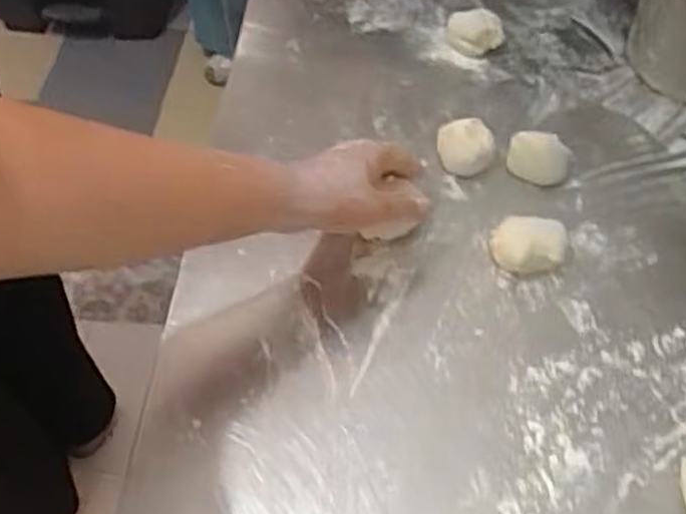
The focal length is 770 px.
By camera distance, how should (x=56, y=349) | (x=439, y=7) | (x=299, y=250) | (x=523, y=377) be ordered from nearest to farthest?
(x=523, y=377) → (x=299, y=250) → (x=439, y=7) → (x=56, y=349)

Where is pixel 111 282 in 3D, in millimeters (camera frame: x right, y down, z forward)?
(-435, 48, 1487)

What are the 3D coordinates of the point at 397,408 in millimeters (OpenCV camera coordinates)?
(37, 102, 515)

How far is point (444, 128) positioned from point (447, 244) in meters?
0.102

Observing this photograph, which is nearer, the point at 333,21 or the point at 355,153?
the point at 355,153

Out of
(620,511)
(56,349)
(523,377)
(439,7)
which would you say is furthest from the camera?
(56,349)

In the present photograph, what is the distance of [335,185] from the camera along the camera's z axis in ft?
1.603

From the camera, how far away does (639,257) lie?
0.584 meters

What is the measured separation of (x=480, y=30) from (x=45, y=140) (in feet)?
1.457

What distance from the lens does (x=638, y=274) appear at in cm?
57.7

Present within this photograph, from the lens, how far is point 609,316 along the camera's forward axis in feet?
1.815

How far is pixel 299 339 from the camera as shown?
1.792 ft

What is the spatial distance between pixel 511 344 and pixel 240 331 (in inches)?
7.62

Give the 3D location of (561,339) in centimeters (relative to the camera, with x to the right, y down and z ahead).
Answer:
(15.5, 5.9, 54.1)

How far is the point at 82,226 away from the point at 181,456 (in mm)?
180

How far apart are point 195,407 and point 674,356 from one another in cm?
33.5

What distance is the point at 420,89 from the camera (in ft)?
2.338

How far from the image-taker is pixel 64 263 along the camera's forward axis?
418 mm

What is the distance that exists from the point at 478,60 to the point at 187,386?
1.322 feet

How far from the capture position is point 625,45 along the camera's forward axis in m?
0.718

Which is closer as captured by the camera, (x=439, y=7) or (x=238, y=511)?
(x=238, y=511)

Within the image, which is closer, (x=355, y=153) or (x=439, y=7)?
(x=355, y=153)

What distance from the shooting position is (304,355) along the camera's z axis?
1.780 ft
